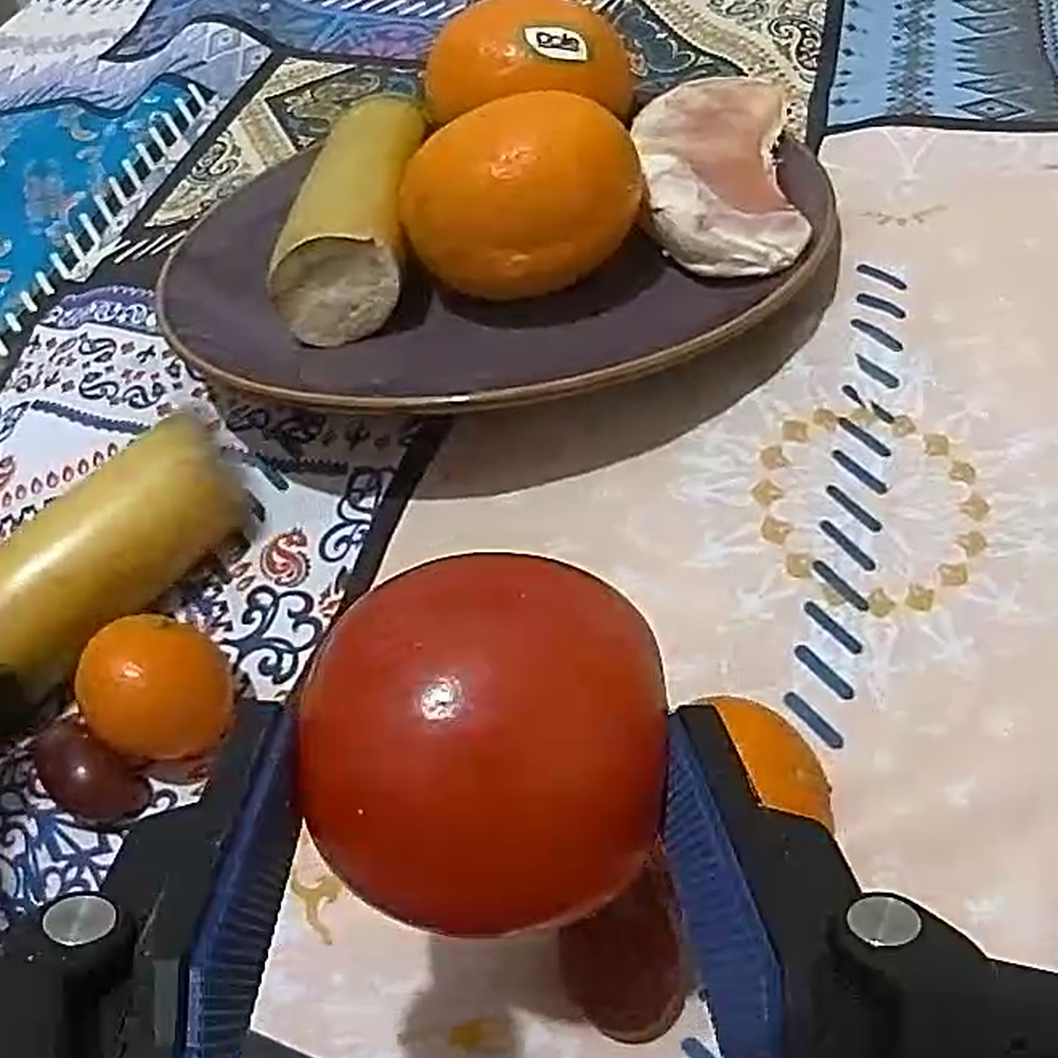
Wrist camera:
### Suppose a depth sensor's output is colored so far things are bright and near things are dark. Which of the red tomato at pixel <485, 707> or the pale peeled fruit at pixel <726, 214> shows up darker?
the red tomato

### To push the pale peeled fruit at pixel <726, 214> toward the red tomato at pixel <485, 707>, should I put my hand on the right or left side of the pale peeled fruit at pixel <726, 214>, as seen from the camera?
right

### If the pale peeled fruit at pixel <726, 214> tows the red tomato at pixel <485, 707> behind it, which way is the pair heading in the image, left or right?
right

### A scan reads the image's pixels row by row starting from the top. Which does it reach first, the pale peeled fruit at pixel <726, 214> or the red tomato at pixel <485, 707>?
the pale peeled fruit

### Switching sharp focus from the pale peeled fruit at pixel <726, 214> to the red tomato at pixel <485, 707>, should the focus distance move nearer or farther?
nearer

